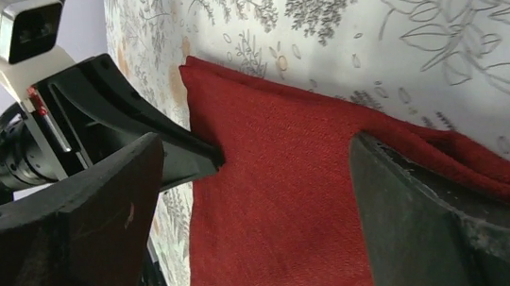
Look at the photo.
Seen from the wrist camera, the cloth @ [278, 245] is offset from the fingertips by 0.011 m to the right.
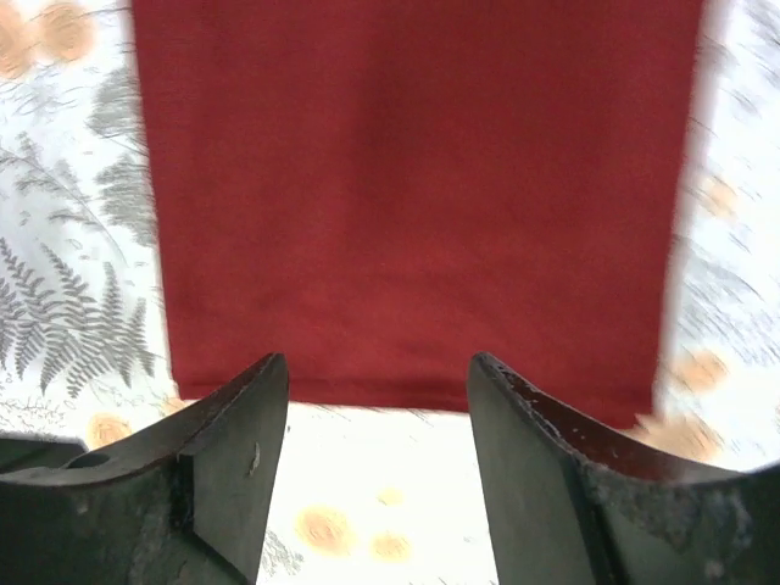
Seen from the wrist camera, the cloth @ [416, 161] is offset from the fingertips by 0.017 m to the right.
